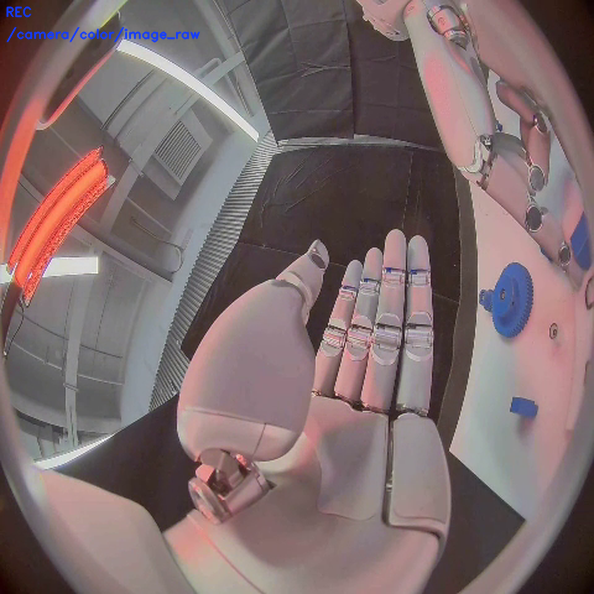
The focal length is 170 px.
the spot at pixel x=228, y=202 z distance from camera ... 4.8 feet
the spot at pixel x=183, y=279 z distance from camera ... 4.6 feet
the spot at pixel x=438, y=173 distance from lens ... 2.2 feet
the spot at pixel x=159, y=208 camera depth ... 4.6 feet
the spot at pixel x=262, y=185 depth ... 4.2 feet
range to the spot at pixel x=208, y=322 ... 3.4 feet
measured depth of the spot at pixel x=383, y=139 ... 3.0 feet
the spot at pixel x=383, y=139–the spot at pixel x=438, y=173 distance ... 1.6 feet
